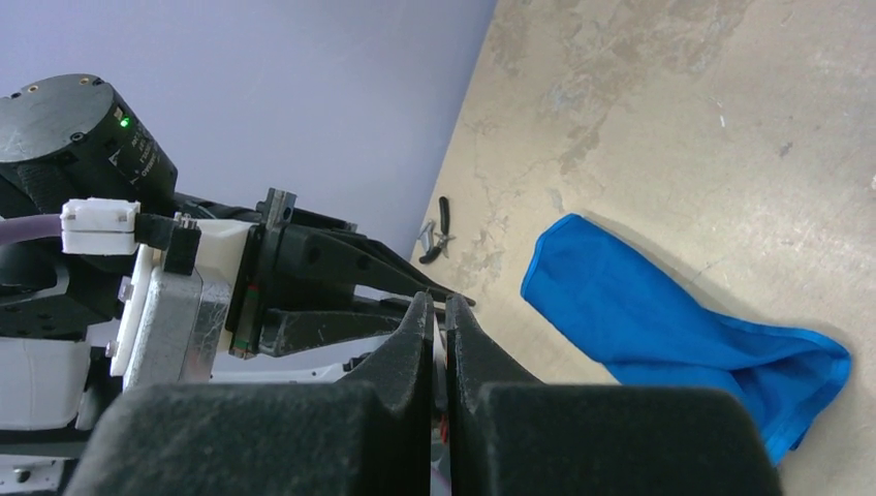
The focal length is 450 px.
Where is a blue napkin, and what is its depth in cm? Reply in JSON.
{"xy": [664, 343], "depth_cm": 31.2}
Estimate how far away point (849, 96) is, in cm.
26.9
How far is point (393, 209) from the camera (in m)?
0.785
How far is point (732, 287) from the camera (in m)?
0.314
